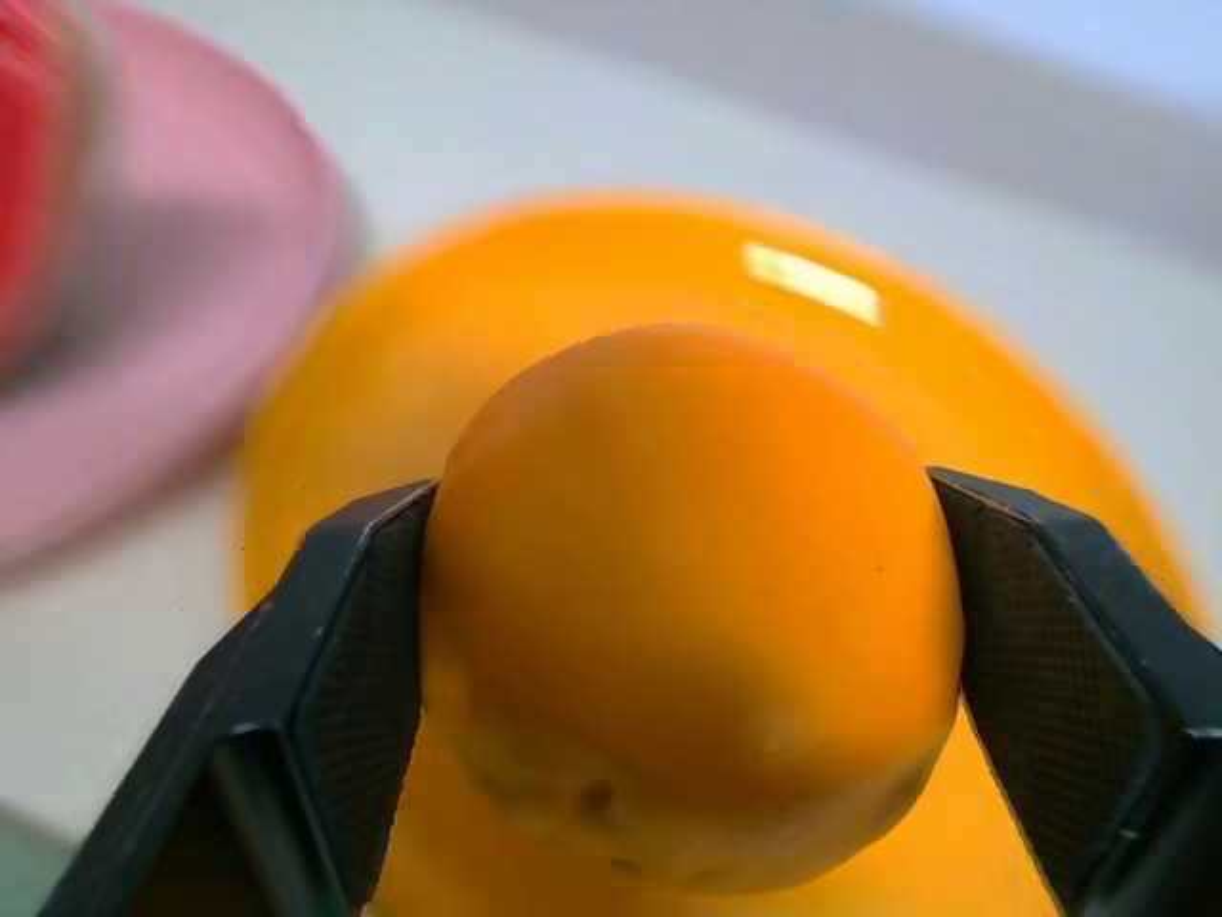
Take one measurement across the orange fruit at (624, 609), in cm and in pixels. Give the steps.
Actual size ~ 5.9 cm
Endpoints: (422, 609), (959, 609)
Apparent size = 959 - 422 = 537 px
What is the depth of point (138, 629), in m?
0.125
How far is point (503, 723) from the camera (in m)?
0.074
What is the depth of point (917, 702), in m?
0.075
